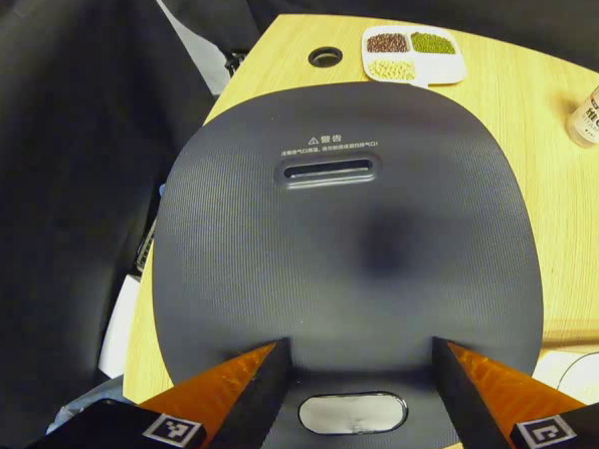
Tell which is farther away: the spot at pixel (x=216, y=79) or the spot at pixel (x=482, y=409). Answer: The spot at pixel (x=216, y=79) lies farther out.
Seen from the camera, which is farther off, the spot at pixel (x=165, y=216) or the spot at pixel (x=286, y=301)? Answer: Looks like the spot at pixel (x=165, y=216).
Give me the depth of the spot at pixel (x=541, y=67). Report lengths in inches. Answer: Its depth is about 14.8 inches.
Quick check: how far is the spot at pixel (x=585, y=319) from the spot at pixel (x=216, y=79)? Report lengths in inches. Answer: My estimate is 51.0 inches.
